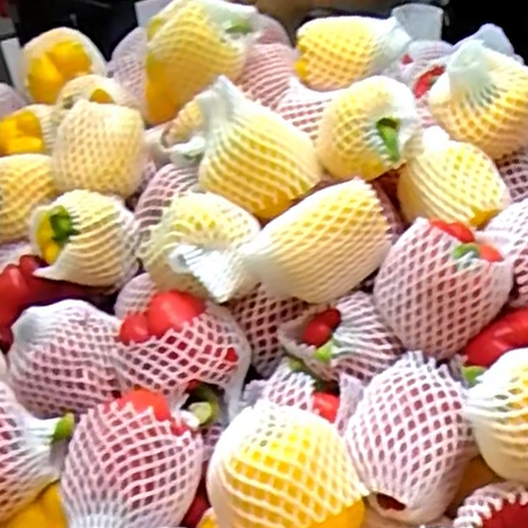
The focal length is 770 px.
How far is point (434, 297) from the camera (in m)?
0.586
